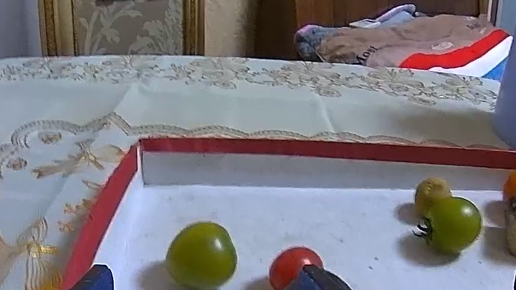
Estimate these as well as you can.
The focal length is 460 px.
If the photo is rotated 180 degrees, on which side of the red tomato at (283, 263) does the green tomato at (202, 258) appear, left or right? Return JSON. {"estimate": "right"}
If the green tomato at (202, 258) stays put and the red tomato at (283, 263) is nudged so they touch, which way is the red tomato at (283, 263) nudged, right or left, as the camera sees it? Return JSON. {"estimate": "left"}
